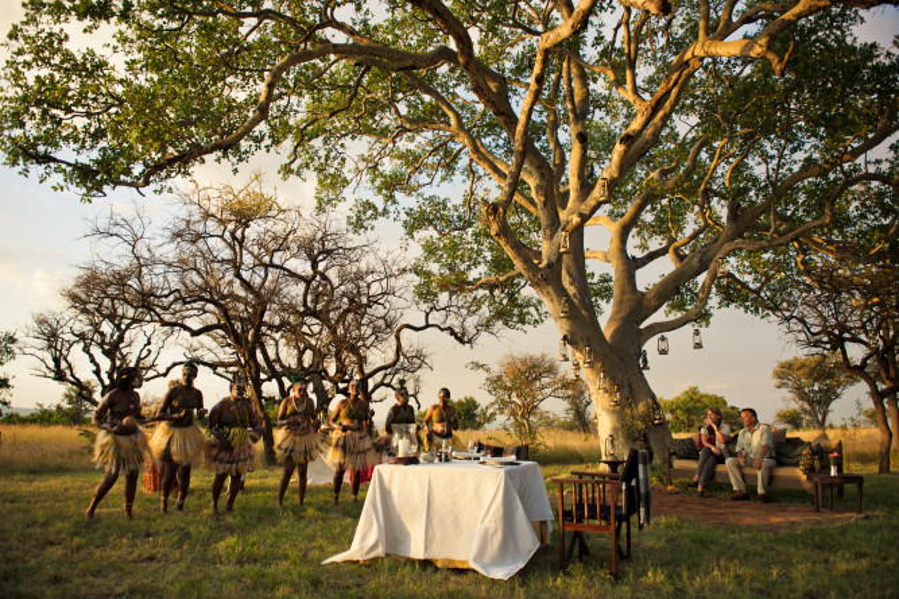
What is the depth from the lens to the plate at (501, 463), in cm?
617.6
